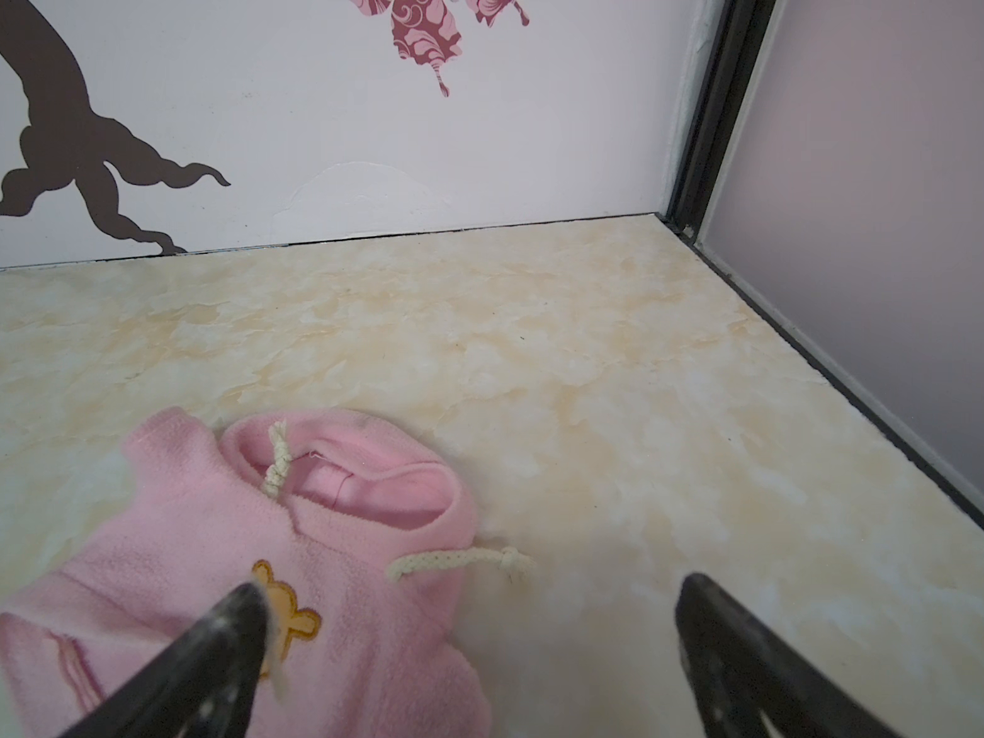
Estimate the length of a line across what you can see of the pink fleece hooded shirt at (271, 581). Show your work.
True size ~ 19.1 cm
Edge pixels: (37, 579), (460, 583)
Apparent size = sqrt((460 - 37)**2 + (583 - 579)**2) = 423 px
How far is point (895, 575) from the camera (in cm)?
18.3
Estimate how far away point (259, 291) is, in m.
0.359
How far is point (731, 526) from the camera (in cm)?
20.1
